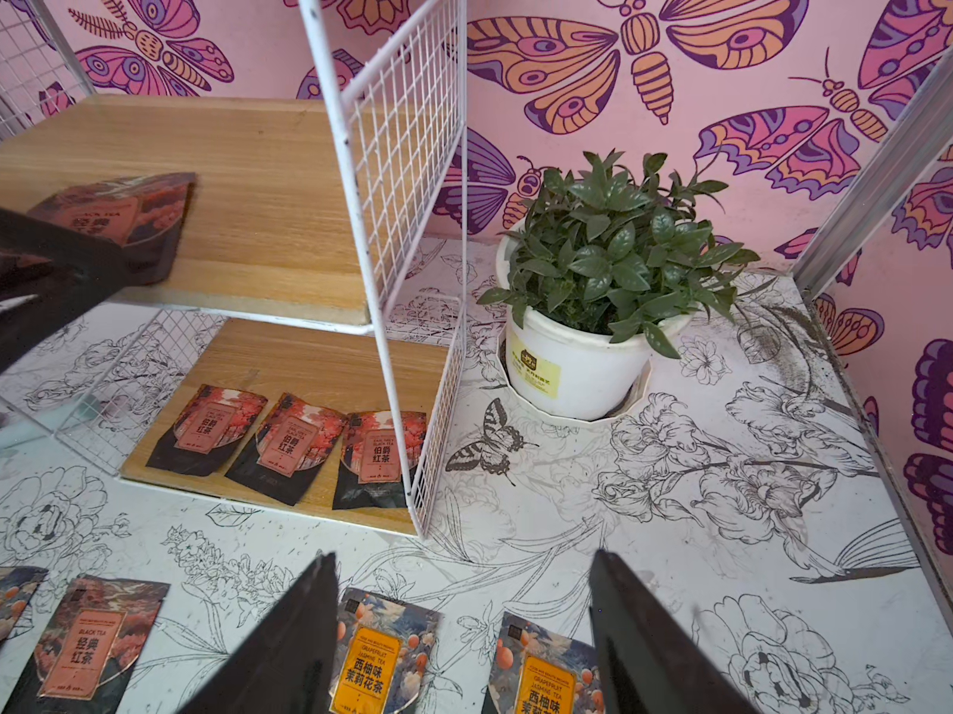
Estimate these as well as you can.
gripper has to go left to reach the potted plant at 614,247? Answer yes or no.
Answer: no
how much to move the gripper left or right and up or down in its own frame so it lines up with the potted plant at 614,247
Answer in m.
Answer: right 0.095, up 0.028
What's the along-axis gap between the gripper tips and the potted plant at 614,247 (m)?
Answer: 0.197
